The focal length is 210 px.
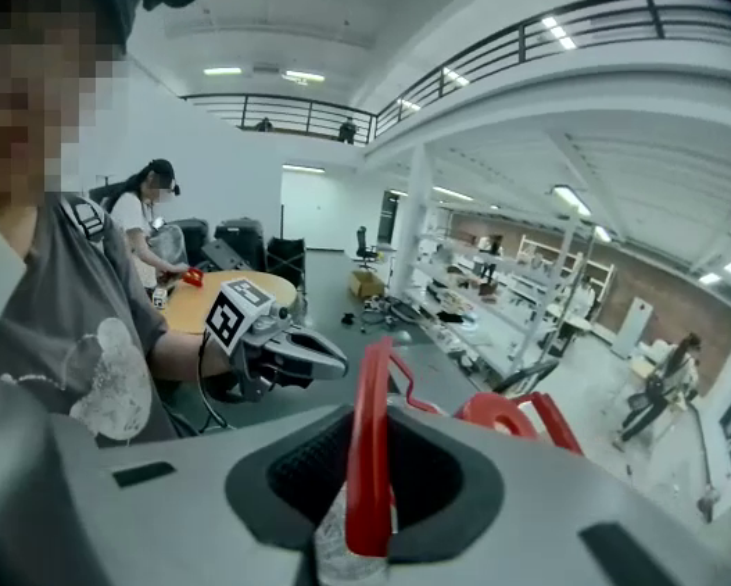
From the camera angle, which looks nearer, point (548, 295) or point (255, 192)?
point (548, 295)

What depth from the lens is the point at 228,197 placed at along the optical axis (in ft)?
8.60

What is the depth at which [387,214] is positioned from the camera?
680.8cm

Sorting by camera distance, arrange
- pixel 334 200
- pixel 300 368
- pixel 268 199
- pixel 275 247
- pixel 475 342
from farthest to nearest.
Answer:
1. pixel 334 200
2. pixel 268 199
3. pixel 275 247
4. pixel 475 342
5. pixel 300 368

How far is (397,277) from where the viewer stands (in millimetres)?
3190

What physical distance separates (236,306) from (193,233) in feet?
9.34

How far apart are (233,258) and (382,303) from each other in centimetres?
193.3

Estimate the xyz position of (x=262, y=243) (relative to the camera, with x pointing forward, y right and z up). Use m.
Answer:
(2.537, -1.319, 0.646)

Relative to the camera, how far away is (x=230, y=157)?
244.3cm

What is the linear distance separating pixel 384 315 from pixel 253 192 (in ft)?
8.91

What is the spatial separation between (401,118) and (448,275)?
346.7 cm

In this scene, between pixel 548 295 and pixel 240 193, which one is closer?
pixel 548 295

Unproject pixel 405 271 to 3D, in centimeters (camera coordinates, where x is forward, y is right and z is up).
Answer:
(312.3, 60.4, 32.7)

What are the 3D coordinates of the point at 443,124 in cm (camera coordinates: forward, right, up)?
(206.2, 90.7, 201.8)

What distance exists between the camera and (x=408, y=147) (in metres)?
2.84

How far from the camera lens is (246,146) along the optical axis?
2528mm

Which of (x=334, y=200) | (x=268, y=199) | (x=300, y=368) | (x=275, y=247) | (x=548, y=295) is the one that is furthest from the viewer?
(x=334, y=200)

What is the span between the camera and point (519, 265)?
4.770ft

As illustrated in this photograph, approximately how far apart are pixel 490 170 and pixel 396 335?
146.58 inches

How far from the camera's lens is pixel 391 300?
10.193 ft

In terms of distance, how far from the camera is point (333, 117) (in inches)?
172.81

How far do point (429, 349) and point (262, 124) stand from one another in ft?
18.48
